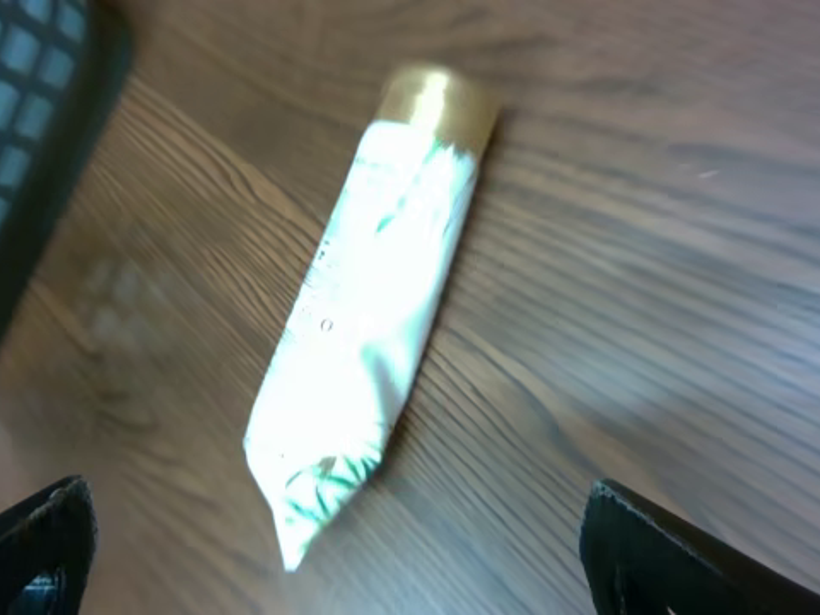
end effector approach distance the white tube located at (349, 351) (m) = 0.127
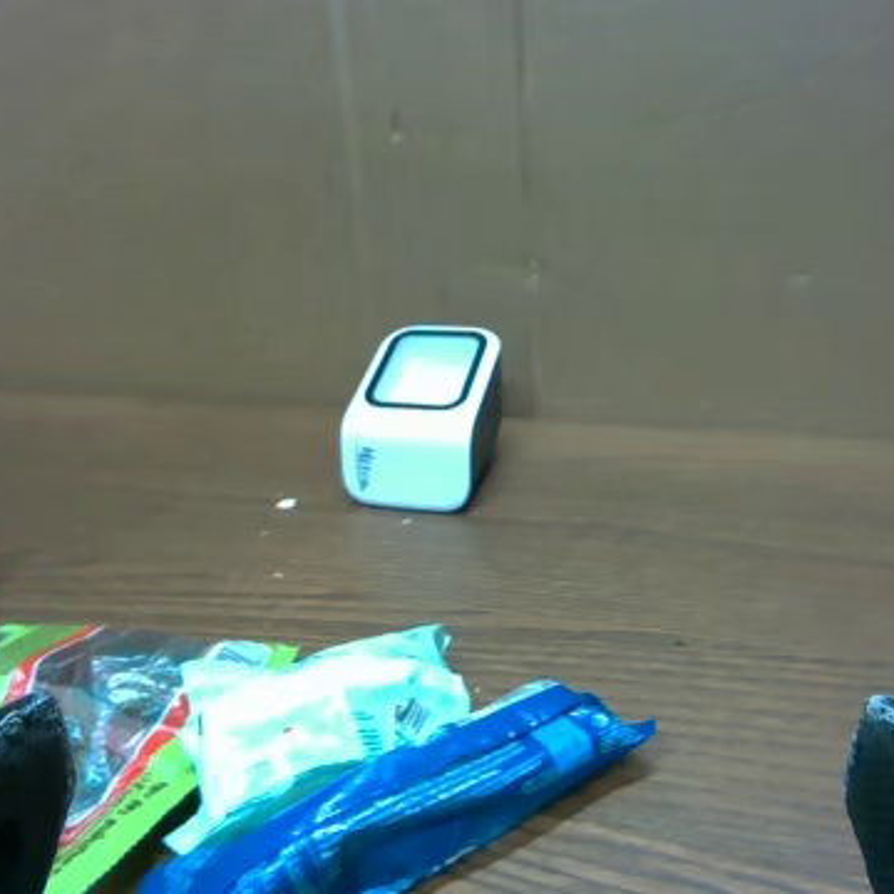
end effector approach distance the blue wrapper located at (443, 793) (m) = 0.129
